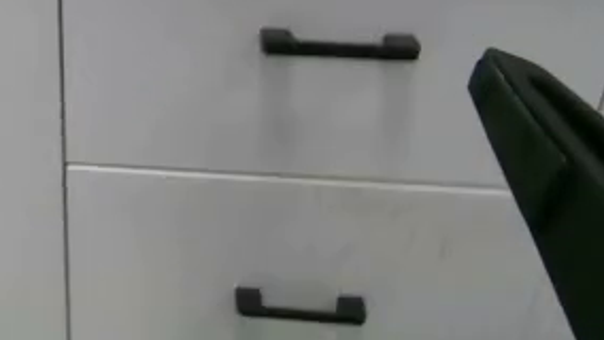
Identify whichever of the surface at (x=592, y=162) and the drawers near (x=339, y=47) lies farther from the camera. The drawers near (x=339, y=47)
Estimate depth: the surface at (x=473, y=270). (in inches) About 22.8 in
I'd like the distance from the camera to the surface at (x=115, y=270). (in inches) About 20.9 in
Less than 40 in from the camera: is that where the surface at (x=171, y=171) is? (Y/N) Y
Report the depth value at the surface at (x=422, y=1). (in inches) About 18.4 in
